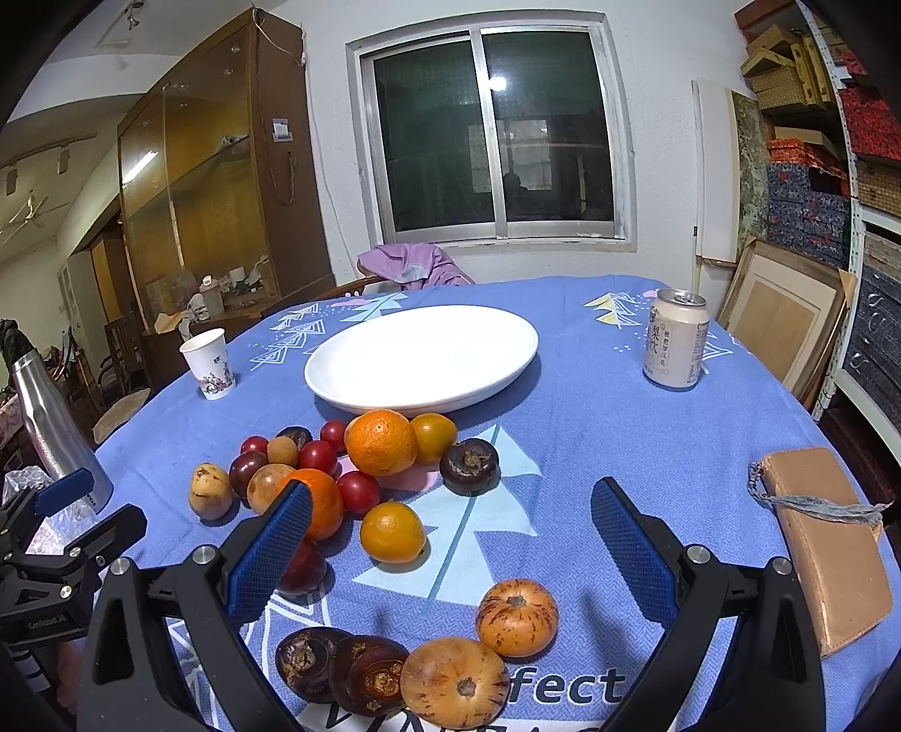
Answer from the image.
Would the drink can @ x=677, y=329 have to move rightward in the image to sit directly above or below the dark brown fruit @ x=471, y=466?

no

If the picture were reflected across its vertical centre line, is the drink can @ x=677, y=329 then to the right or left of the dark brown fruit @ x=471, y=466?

left

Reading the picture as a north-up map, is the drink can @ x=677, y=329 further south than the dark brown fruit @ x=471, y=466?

no

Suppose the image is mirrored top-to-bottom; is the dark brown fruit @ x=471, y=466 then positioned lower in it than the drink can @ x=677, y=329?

no

